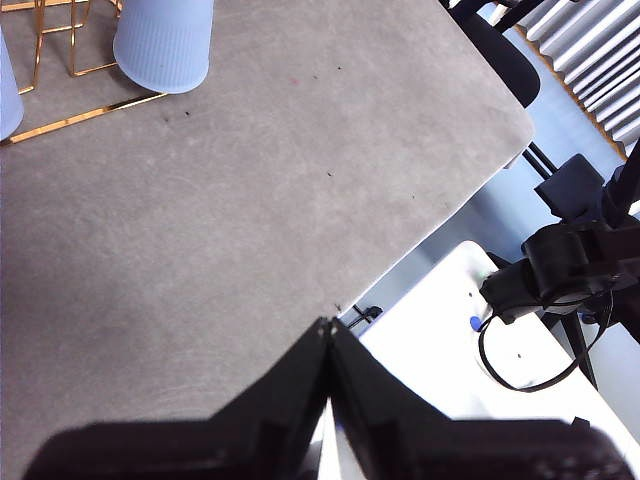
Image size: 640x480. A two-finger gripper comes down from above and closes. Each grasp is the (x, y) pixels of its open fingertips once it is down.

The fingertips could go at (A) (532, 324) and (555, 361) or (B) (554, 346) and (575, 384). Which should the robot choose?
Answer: B

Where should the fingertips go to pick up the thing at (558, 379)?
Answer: [[542, 368], [555, 392]]

